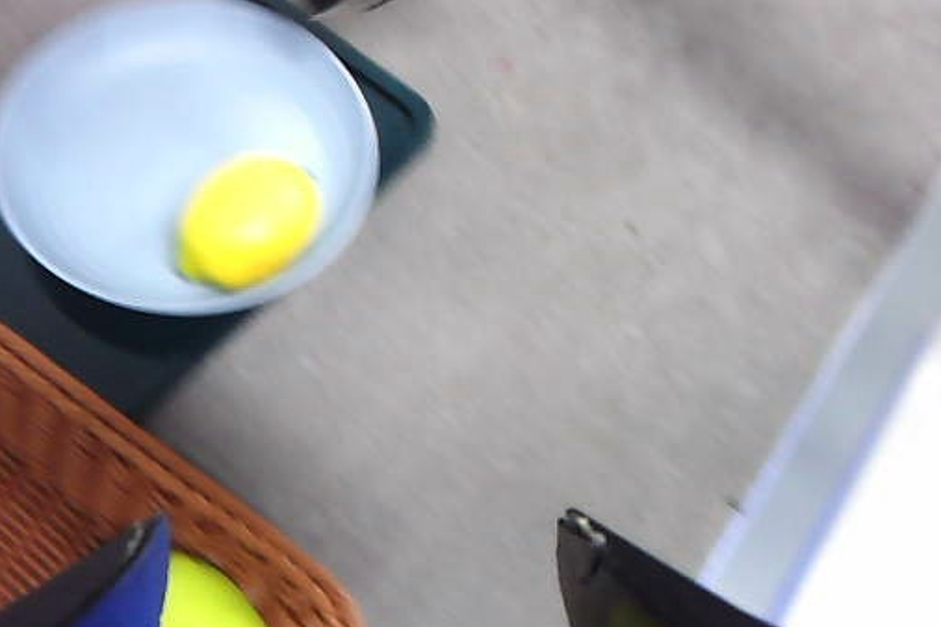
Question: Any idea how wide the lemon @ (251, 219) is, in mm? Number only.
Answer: 68

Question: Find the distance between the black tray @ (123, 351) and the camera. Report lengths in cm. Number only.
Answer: 42.9

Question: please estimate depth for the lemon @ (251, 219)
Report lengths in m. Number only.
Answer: 0.408

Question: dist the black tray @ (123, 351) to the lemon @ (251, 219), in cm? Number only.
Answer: 9.5

